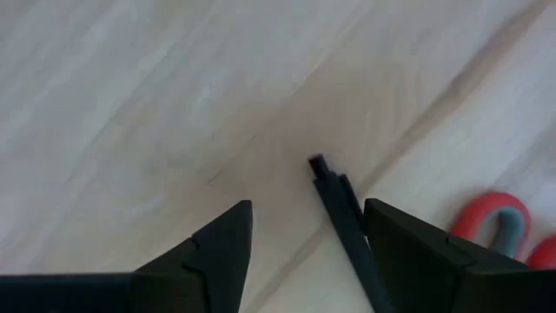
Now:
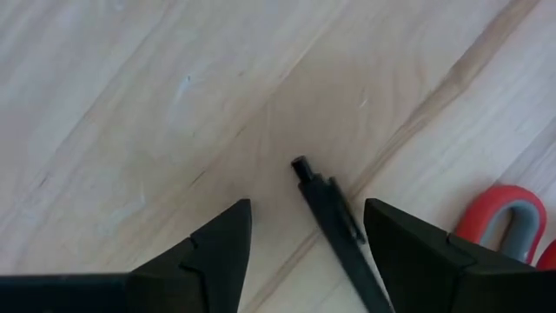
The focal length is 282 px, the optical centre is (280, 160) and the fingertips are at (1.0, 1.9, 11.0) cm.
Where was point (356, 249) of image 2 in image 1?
[360, 241]
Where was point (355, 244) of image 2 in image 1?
[363, 238]
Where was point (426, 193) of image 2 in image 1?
[425, 194]
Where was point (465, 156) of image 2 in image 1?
[460, 166]
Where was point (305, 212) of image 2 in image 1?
[319, 206]
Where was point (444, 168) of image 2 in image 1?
[442, 173]
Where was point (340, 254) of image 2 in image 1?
[347, 248]
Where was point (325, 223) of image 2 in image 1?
[335, 218]
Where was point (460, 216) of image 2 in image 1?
[456, 216]
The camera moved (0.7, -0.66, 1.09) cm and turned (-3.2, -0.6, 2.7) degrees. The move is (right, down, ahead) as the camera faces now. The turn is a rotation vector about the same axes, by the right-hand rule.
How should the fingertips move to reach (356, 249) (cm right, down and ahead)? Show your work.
Same point in image 1: (360, 241)
Lens distortion: small
With the camera's turn undone = (360, 241) rotated by (3.2, 0.6, -2.7) degrees = (365, 221)
Disparity in y = 221 − 249 = -28 px
Pixels from centre = 221 − 160 = 61 px
Depth = (focal length × move down − pixels from centre × move ahead) / disparity = (282 × (-0.66) − 61 × 1.09) / (-28) = (-186.12 − 66.49) / (-28) = -252.61 / (-28) = 9.0 cm
Right of the camera = (x − centre x) × depth / focal length = (356 − 280) × 9.0 / 282 = 2.4 cm
Down from the camera = (y − centre y) × depth / focal length = (249 − 160) × 9.0 / 282 = 2.8 cm
From the fingertips = (right, down, depth) − fingertips = (2.4, 2.8, 9.0) − (1.0, 1.9, 11.0) = (1.4, 0.9, -2.0) cm
If I closed now, would that point be between the fingertips? yes
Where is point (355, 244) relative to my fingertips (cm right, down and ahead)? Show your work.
Same point in image 1: (363, 238)
Lens distortion: small
With the camera's turn undone = (363, 238) rotated by (3.2, 0.6, -2.7) degrees = (368, 218)
Disparity in y = 218 − 244 = -26 px
Pixels from centre = 218 − 160 = 58 px
Depth = (focal length × move down − pixels from centre × move ahead) / disparity = (282 × (-0.66) − 58 × 1.09) / (-26) = (-186.12 − 63.22) / (-26) = -249.34 / (-26) = 9.6 cm
Right of the camera = (x − centre x) × depth / focal length = (355 − 280) × 9.6 / 282 = 2.6 cm
Down from the camera = (y − centre y) × depth / focal length = (244 − 160) × 9.6 / 282 = 2.9 cm
From the fingertips = (right, down, depth) − fingertips = (2.6, 2.9, 9.6) − (1.0, 1.9, 11.0) = (1.6, 1.0, -1.4) cm
If I closed now, would that point be between the fingertips? yes
